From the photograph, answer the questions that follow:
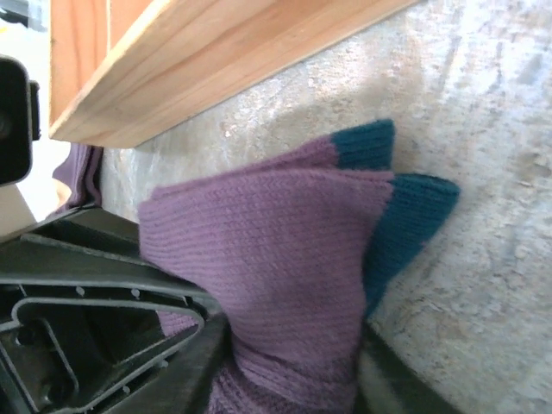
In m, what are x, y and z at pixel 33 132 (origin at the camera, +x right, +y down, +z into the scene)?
(-0.093, -0.028, 0.126)

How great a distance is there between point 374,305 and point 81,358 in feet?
0.310

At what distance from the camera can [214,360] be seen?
74 millimetres

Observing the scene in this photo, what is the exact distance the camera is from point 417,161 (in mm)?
90

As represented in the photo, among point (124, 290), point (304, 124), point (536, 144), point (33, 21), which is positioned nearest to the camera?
point (536, 144)

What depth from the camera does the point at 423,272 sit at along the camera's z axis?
0.288 feet

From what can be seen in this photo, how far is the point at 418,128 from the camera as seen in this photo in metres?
0.090

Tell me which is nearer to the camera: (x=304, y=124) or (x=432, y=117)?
(x=432, y=117)

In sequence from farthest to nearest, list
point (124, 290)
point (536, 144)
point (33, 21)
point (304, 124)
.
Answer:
point (33, 21), point (304, 124), point (124, 290), point (536, 144)

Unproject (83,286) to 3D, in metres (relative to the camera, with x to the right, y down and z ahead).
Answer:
(-0.056, 0.023, 0.096)

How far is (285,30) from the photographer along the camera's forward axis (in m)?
0.100

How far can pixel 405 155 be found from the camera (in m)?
0.092

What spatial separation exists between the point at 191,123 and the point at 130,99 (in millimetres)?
35

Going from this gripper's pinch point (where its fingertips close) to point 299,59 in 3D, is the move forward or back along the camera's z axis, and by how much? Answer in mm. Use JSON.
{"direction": "forward", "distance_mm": 24}

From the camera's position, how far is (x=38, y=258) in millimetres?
99

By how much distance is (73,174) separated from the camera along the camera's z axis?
305 mm

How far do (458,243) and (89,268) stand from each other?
0.100 m

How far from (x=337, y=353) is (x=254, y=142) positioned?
89 mm

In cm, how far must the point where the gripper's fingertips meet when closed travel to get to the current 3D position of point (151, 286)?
4.0

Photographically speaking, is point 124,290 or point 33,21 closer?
point 124,290

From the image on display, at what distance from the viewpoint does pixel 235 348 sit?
3.36 inches

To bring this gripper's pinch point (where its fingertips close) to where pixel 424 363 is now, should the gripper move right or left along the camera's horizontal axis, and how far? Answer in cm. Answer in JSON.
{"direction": "right", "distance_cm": 3.6}

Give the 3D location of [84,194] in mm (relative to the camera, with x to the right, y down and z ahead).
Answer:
(-162, -11, 277)

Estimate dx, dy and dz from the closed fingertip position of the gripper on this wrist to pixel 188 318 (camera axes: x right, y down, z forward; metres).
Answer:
(-0.030, -0.001, 0.008)

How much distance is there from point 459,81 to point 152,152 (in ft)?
0.587

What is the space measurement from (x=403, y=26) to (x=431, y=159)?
3.9cm

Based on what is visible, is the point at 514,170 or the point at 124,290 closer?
the point at 514,170
